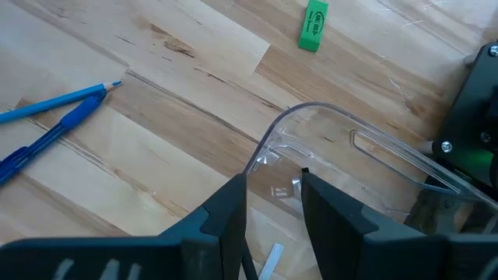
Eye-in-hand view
[request] Is the x-value of the blue pen at (14, 162) larger than that of the green eraser at (313, 23) in the image? Format: JSON
[reply] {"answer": "no"}
[request] If the green eraser at (313, 23) tows the blue pen at (14, 162) behind it, which way is the pair heading in the image, right or left? Format: JSON
[reply] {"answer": "right"}
[request] To crop the blue pen at (14, 162) out of the photo while keeping the green eraser at (313, 23), which edge should you trim from: bottom or top? Format: JSON
[reply] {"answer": "bottom"}
